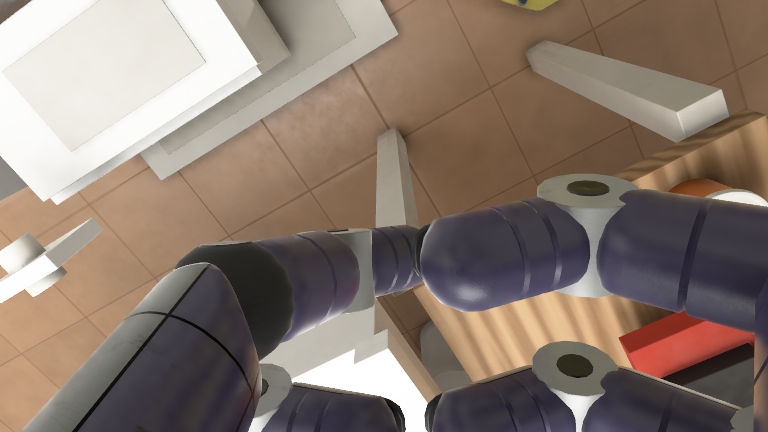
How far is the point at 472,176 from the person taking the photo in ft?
4.906

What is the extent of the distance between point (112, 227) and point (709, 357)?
1559mm

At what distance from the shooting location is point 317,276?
13.3 centimetres

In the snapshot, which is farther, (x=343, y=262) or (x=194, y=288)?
(x=343, y=262)

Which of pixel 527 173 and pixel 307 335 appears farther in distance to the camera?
pixel 527 173

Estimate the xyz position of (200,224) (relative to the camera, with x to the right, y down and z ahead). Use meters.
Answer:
(-0.567, 0.026, 1.553)

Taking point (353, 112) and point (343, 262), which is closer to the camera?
point (343, 262)

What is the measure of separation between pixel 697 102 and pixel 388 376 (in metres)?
0.530

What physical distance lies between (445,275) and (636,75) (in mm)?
847

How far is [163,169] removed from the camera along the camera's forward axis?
1.458m

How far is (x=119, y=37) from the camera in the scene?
0.913 m

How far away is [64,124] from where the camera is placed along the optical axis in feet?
3.203

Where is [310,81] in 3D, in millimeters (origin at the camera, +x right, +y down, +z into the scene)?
(-199, -364, 1360)

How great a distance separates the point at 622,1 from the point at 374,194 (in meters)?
0.840

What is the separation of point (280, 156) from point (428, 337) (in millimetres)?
741

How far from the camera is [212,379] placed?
0.083 metres

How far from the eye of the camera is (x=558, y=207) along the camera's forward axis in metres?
0.127

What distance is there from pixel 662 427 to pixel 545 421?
1.19 inches

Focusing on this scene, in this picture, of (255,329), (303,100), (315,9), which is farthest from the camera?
(303,100)

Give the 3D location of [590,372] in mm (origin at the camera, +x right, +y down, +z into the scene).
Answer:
(63, 48, 153)

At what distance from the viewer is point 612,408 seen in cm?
14.2

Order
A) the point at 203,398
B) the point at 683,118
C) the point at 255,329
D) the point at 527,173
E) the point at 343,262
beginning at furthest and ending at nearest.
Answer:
1. the point at 527,173
2. the point at 683,118
3. the point at 343,262
4. the point at 255,329
5. the point at 203,398

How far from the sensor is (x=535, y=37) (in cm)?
133.9
